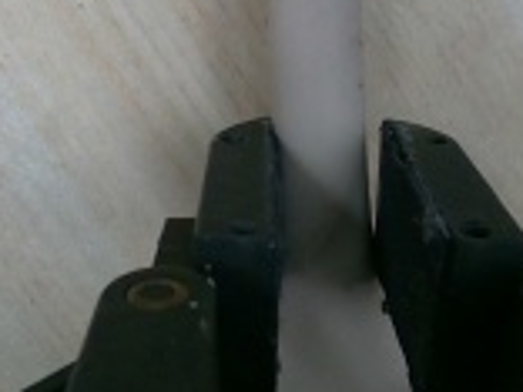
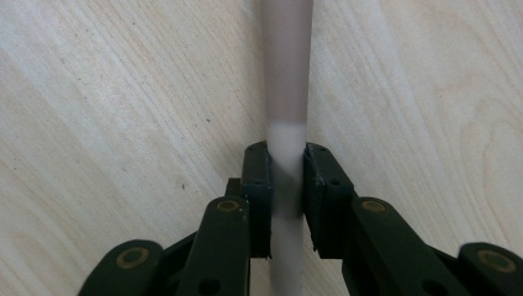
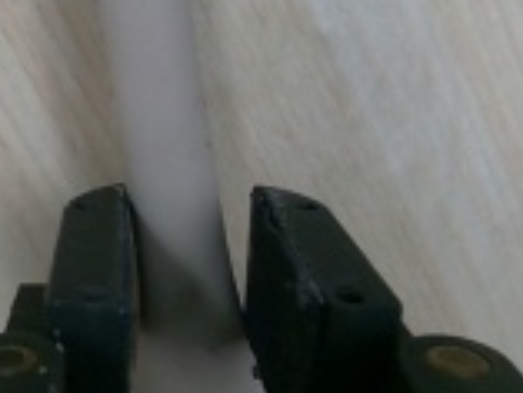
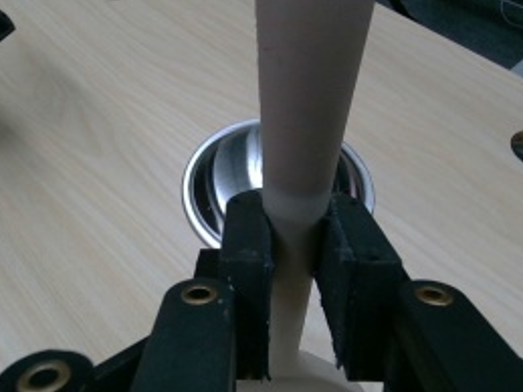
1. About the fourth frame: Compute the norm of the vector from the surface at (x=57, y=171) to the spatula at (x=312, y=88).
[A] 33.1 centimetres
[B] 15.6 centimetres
[A]
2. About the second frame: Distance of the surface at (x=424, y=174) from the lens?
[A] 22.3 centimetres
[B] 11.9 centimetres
[B]
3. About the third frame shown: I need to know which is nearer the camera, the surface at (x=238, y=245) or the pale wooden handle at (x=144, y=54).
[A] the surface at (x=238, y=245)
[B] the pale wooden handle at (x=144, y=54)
[B]
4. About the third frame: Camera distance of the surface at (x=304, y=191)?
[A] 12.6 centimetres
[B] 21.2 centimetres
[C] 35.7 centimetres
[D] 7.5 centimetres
[A]
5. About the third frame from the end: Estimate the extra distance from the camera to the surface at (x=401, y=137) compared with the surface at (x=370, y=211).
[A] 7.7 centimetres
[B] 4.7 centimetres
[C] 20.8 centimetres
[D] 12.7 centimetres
[B]
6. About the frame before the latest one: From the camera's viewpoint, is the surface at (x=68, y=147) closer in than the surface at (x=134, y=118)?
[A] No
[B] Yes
[A]
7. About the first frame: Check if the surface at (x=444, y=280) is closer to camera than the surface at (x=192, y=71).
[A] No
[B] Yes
[B]
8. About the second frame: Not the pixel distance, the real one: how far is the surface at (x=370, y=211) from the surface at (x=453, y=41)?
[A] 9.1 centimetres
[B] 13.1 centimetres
[A]
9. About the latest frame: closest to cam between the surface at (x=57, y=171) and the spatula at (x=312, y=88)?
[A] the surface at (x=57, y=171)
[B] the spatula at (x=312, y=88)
[B]
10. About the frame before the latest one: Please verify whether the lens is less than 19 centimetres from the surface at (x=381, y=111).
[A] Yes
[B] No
[A]
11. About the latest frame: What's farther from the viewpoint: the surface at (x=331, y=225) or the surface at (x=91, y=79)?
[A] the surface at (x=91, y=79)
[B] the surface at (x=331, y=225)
[A]
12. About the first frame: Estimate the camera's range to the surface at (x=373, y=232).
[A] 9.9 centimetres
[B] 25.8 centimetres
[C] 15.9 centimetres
[A]
